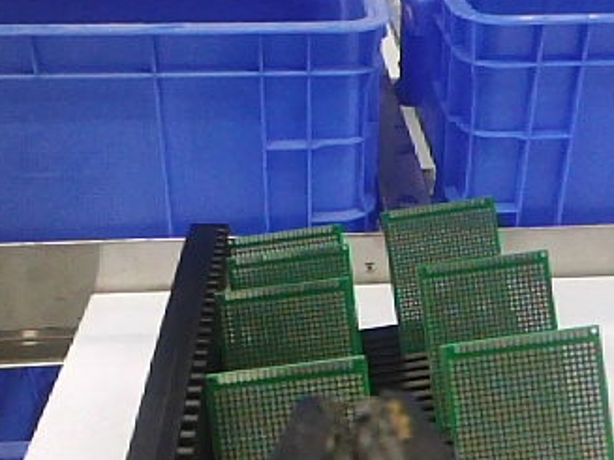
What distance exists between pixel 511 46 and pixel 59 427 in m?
0.341

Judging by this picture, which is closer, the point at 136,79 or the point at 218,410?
the point at 218,410

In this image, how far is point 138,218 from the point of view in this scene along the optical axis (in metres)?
0.616

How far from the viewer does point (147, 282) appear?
627 millimetres

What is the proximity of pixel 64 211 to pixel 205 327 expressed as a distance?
264 mm

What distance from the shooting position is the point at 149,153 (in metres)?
0.591

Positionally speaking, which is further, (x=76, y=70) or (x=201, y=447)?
(x=76, y=70)

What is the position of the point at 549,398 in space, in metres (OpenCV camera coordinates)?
(0.091, 0.063, 0.340)

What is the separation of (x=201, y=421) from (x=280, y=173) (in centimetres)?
29.7

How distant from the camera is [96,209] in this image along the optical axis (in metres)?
0.611

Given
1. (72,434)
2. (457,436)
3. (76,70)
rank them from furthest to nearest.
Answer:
(76,70)
(72,434)
(457,436)

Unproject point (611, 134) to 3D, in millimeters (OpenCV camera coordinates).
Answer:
(200, -63, 598)

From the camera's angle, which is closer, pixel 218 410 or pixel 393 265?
pixel 218 410

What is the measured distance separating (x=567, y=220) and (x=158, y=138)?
0.282 meters

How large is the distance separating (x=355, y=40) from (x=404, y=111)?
0.274 meters

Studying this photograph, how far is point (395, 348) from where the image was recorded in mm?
484

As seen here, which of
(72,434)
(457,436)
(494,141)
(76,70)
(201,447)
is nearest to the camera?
(201,447)

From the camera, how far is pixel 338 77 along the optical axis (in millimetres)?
567

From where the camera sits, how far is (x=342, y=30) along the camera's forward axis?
547 millimetres

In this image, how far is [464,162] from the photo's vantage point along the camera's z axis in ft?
2.021

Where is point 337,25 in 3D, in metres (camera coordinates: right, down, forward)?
(0.018, -0.122, 0.551)

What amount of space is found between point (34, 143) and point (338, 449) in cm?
51.4

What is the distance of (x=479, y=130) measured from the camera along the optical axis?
23.41 inches
